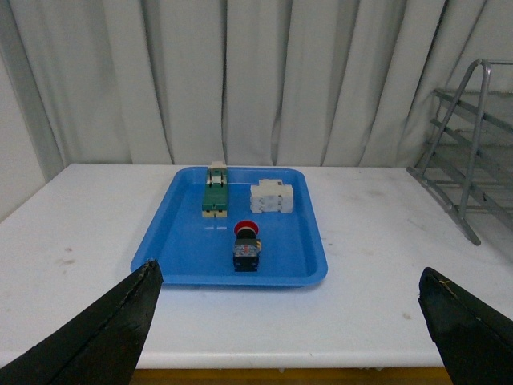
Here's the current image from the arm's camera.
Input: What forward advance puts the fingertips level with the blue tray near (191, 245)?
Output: Approximately 33.5 cm
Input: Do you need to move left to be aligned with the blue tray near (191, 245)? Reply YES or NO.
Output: YES
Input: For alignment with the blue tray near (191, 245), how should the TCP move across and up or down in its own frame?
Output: Left: 11.4 cm, down: 25.9 cm
